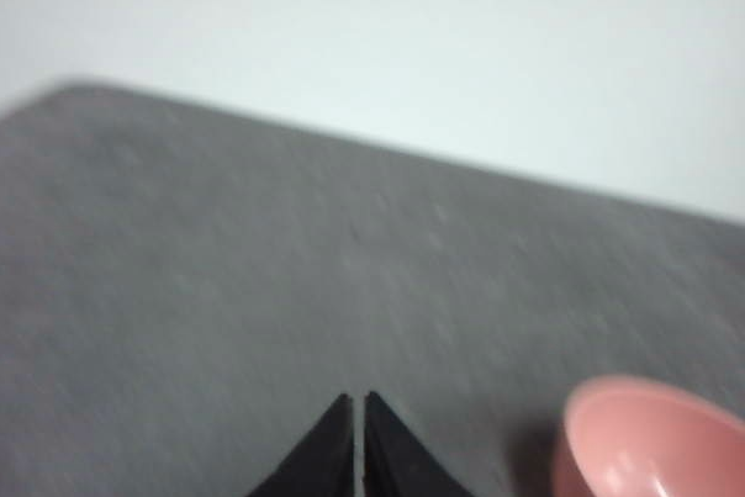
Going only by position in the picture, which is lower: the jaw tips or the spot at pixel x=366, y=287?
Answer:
the jaw tips
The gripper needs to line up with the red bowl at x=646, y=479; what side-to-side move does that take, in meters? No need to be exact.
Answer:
right by 0.14
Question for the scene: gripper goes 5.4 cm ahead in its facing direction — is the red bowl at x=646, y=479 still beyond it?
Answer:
yes
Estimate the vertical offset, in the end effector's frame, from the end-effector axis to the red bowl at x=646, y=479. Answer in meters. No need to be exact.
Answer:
down by 0.13
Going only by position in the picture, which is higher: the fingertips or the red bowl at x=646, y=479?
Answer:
the fingertips
